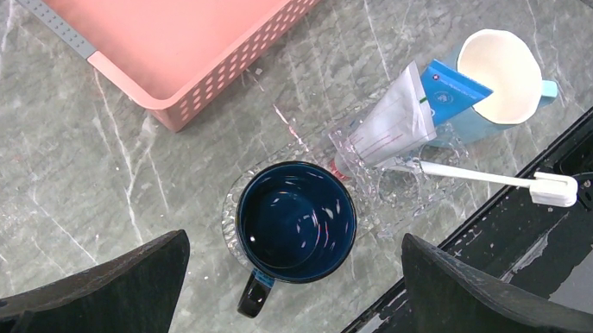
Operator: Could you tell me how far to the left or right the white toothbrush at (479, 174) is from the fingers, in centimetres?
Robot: In the left-right direction, the white toothbrush at (479, 174) is displaced from the claw by 14 cm to the right.
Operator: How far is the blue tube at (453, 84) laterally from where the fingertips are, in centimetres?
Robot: The left/right displacement of the blue tube at (453, 84) relative to the tool tip is 10 cm to the right.
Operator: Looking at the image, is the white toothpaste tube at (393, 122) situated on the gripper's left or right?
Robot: To center on the white toothpaste tube at (393, 122), the arm must translate right.
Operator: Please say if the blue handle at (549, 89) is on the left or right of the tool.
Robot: For alignment with the blue handle at (549, 89), the direction of travel is right.
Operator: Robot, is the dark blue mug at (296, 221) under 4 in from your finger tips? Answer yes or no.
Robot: no
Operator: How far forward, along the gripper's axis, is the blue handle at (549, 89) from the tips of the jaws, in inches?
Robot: The remaining forward travel before the fingers are even with the blue handle at (549, 89) is 8 in.
